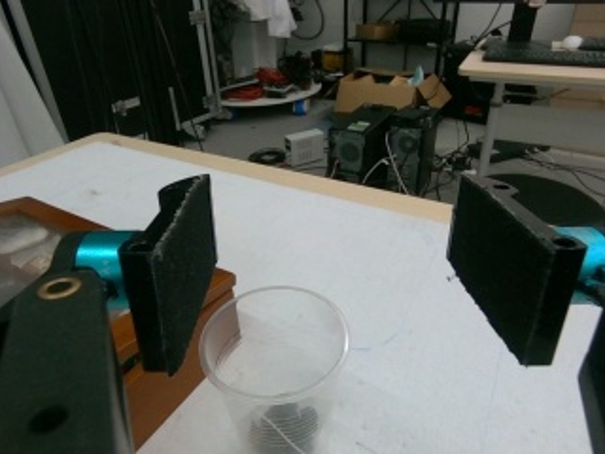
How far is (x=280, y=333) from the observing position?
0.23 meters

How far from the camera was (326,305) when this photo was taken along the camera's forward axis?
8.37 inches

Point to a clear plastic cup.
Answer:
(273, 364)

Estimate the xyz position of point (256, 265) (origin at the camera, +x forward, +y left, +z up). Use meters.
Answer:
(0.390, 0.044, -0.037)

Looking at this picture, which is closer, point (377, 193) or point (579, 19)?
point (377, 193)

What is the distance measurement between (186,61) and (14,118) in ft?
3.39

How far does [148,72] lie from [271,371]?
2212 millimetres

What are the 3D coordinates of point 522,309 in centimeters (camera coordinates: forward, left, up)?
(8.0, -4.3, -1.6)

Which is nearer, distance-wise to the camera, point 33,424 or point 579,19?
point 33,424

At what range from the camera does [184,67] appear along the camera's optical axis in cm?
241.3

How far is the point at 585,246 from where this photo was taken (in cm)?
7.1

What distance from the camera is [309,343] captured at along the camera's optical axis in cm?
22.9

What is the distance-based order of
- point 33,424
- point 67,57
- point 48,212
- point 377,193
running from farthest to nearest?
point 67,57 → point 377,193 → point 48,212 → point 33,424

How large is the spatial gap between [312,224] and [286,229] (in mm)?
30

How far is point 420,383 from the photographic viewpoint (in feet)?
0.90

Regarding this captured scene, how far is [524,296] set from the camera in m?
0.08

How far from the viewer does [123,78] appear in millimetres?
2025

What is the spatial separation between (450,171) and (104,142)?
1.72 m
